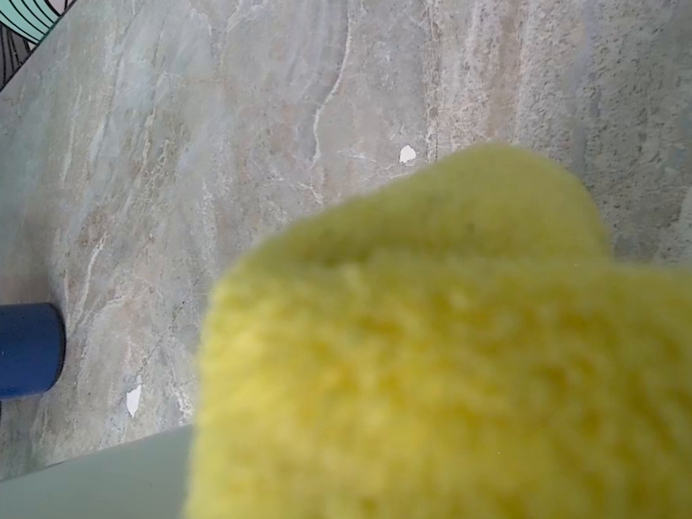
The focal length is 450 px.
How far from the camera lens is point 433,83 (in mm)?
188

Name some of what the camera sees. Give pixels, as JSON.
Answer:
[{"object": "yellow cloth", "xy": [554, 418]}]

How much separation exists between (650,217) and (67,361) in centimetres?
40.2

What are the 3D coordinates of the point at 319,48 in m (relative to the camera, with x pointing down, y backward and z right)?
(-0.101, -0.232, -0.012)

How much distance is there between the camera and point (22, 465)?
42.4 cm

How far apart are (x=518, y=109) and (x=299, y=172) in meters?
0.12

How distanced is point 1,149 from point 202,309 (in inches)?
13.29

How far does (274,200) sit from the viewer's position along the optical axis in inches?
9.82

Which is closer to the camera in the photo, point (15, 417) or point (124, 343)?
point (124, 343)

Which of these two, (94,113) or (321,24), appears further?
(94,113)

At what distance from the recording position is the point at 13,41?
0.51m

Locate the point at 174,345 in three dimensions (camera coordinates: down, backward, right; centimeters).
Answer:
(4.7, -30.2, -9.8)

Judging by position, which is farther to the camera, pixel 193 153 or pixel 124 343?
pixel 124 343

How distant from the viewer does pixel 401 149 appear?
197 mm

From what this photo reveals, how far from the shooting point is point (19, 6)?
0.49 meters

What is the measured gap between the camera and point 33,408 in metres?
0.42

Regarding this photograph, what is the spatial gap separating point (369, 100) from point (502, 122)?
69 millimetres

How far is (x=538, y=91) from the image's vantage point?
157mm
